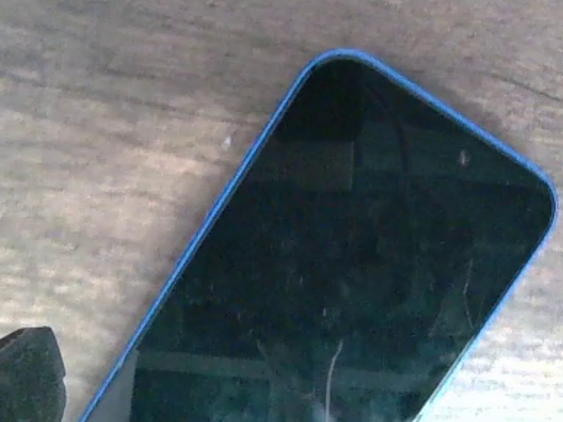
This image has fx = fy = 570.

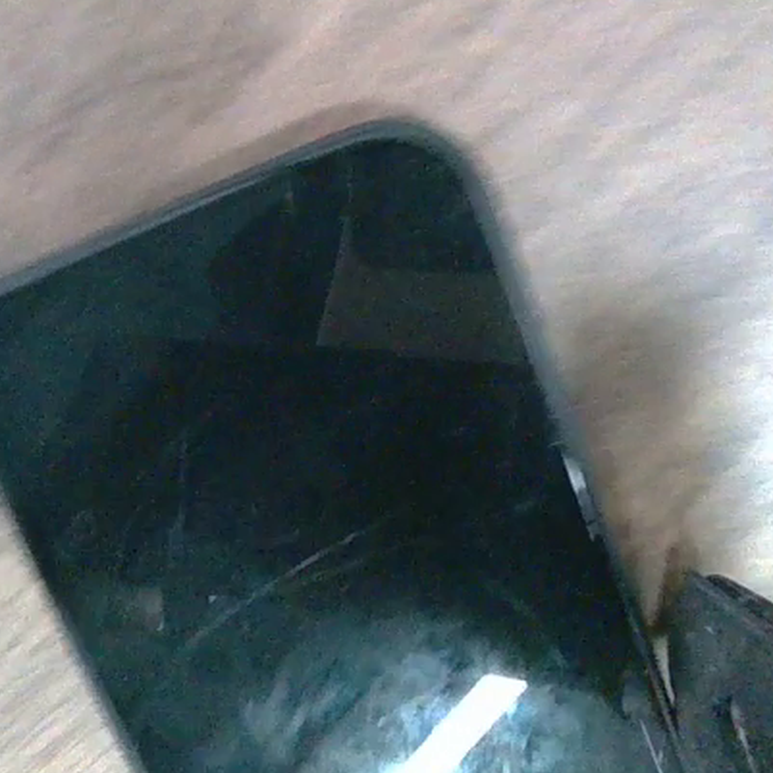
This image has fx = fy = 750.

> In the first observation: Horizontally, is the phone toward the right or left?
Right
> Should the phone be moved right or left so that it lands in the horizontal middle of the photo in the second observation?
Right
